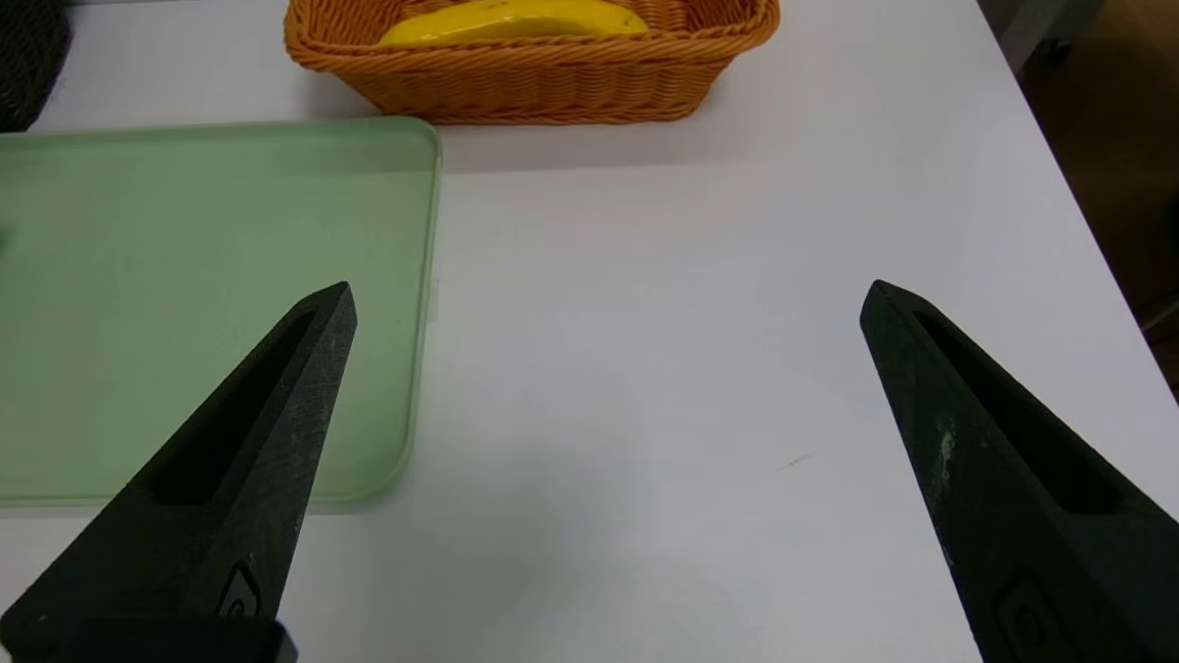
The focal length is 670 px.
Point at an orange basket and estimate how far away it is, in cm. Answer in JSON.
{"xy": [559, 78], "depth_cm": 41.1}
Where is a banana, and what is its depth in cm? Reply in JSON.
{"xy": [523, 13], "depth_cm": 44.7}
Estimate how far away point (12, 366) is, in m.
0.389
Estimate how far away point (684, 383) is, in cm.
36.6
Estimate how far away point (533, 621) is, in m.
0.310
